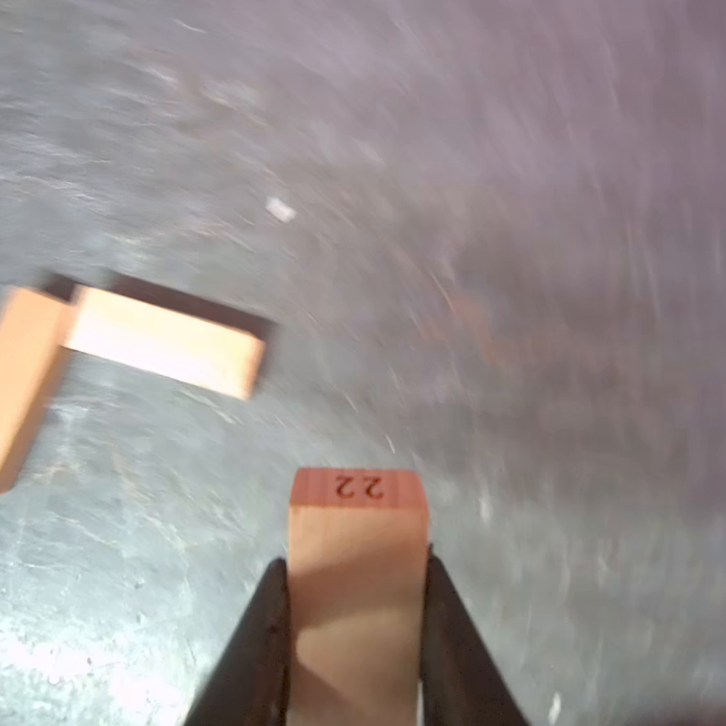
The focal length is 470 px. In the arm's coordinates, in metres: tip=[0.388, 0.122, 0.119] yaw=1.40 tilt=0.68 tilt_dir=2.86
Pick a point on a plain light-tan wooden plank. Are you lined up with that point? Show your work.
Plain light-tan wooden plank: pixel (162, 341)
Where the gripper would land, going straight down: (328, 507)
Error right in the image ≈ -0.071 m
Error up in the image ≈ 0.063 m
Image right, in the arm's axes = (cos(yaw), sin(yaw)) = (cos(1.40), sin(1.40)) = (0.170, 0.985)
Image up, in the arm's axes = (-sin(yaw), cos(yaw)) = (-0.985, 0.170)
Move = error right × image right + error up × image up = -0.071 × (0.170, 0.985) + 0.063 × (-0.985, 0.170) = (-0.074, -0.059) m
Goal = tip + move = (0.388, 0.122) + (-0.074, -0.059) = (0.314, 0.063) m
Length of the move = √((-0.074)² + (-0.059)²) = 0.095 m
Lined up (within 0.02 m)? 0.095 ≥ 0.02, so no
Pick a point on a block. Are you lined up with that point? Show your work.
Block: pixel (19, 367)
Where the gripper would land, going straight down: (328, 507)
Error right in the image ≈ -0.126 m
Error up in the image ≈ 0.052 m
Image right, in the arm's axes = (cos(yaw), sin(yaw)) = (cos(1.40), sin(1.40)) = (0.170, 0.985)
Image up, in the arm's axes = (-sin(yaw), cos(yaw)) = (-0.985, 0.170)
Move = error right × image right + error up × image up = -0.126 × (0.170, 0.985) + 0.052 × (-0.985, 0.170) = (-0.073, -0.115) m
Goal = tip + move = (0.388, 0.122) + (-0.073, -0.115) = (0.315, 0.007) m
Length of the move = √((-0.073)² + (-0.115)²) = 0.136 m
Lined up (within 0.02 m)? 0.136 ≥ 0.02, so no
